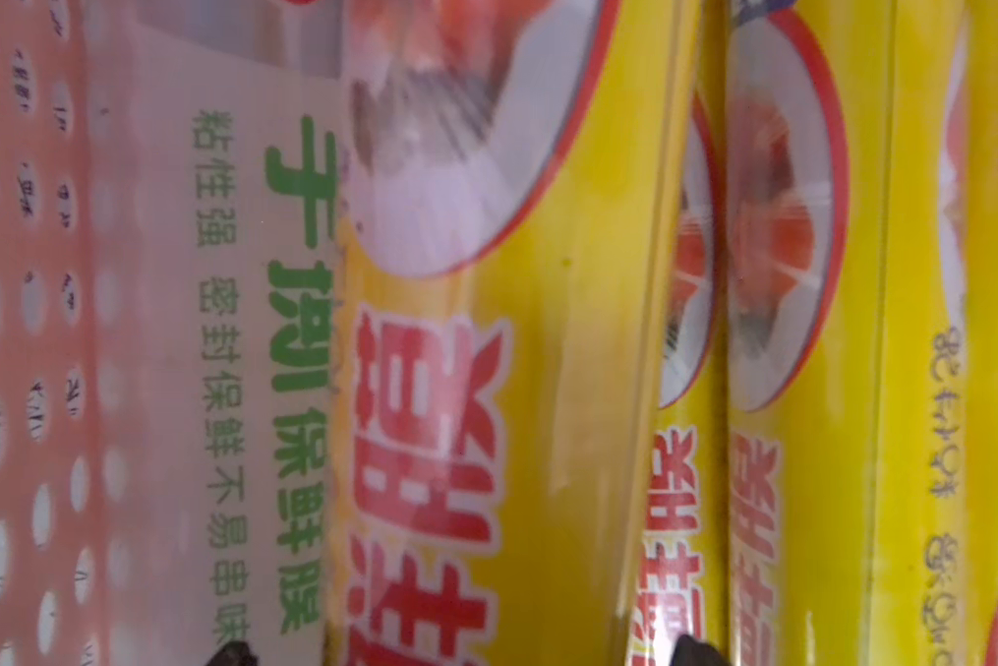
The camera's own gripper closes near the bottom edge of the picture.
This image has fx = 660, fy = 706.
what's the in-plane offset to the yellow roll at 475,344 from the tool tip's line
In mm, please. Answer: left by 0 millimeters, up by 53 millimeters
